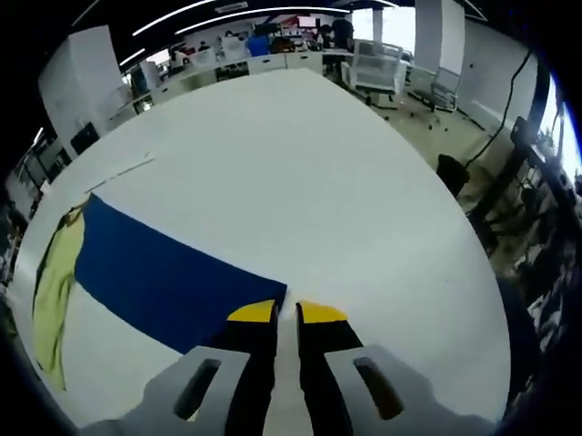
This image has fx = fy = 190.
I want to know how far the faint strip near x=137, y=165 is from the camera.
11.7 in
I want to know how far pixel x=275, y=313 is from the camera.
3.8 in
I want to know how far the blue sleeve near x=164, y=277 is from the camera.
6.0 in
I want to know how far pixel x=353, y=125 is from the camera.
11.2 in
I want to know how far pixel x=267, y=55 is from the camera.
57.1 in
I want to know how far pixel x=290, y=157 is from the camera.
9.4 in
